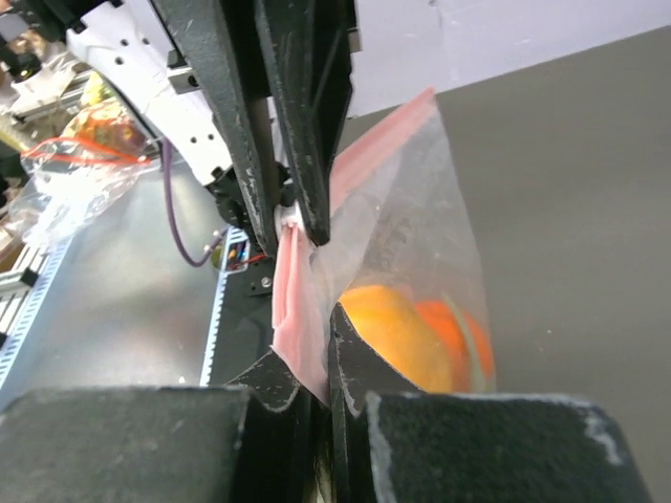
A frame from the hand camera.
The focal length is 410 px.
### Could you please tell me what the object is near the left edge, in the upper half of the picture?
A clear plastic bag with a red-orange edge.

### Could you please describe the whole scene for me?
Dark gripper fingers are holding the pink-edged top of a clear plastic bag with orange and yellow items inside, above a plain grey surface. Another robot arm with white and black parts reaches in from the upper left. Further back on the left, there is another clear bag with a red-orange edge near some cluttered equipment.

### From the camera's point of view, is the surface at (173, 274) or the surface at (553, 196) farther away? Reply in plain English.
The farther one is the surface at (173, 274).

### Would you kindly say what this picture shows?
It shows black robotic gripper fingers grasping a clear, pink-edged plastic bag that holds orange and yellow items.

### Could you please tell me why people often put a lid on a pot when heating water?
A lid keeps heat and steam in, so the water boils sooner.

